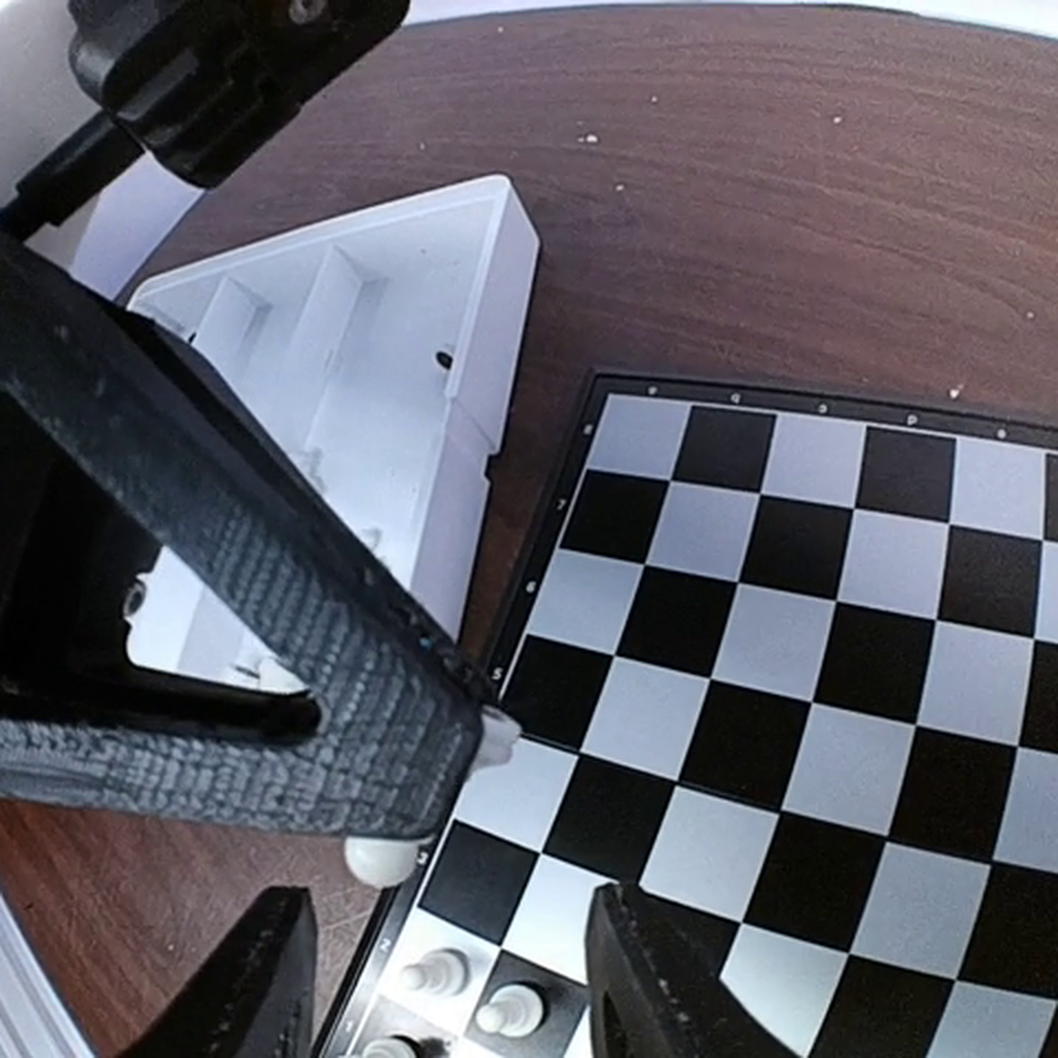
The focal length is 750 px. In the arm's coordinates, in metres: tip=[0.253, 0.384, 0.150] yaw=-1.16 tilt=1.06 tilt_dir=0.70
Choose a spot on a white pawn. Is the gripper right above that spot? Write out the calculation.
White pawn: pixel (512, 1012)
Going straight down, the gripper lands at: (647, 928)
Error right in the picture ~ -0.038 m
Error up in the picture ~ -0.023 m
Picture right, in the arm's axes = (cos(yaw), sin(yaw)) = (cos(-1.16), sin(-1.16)) = (0.399, -0.917)
Picture up, in the arm's axes = (-sin(yaw), cos(yaw)) = (0.917, 0.399)
Move = error right * picture right + error up * picture up = -0.038 * (0.399, -0.917) + (-0.023) * (0.917, 0.399) = (-0.036, 0.026) m
New position = tip + move = (0.253, 0.384) + (-0.036, 0.026) = (0.217, 0.410) m
Length of the move = sqrt((-0.036)**2 + 0.026**2) = 0.044 m
Lined up (within 0.02 m)? 0.044 >= 0.02, so no
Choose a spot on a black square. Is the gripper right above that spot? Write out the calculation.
Black square: pixel (743, 750)
Going straight down, the gripper lands at: (647, 928)
Error right in the picture ~ 0.033 m
Error up in the picture ~ 0.047 m
Picture right, in the arm's axes = (cos(yaw), sin(yaw)) = (cos(-1.16), sin(-1.16)) = (0.399, -0.917)
Picture up, in the arm's axes = (-sin(yaw), cos(yaw)) = (0.917, 0.399)
Move = error right * picture right + error up * picture up = 0.033 * (0.399, -0.917) + 0.047 * (0.917, 0.399) = (0.056, -0.012) m
New position = tip + move = (0.253, 0.384) + (0.056, -0.012) = (0.309, 0.372) m
Length of the move = sqrt(0.056**2 + (-0.012)**2) = 0.057 m
Lined up (within 0.02 m)? 0.057 >= 0.02, so no
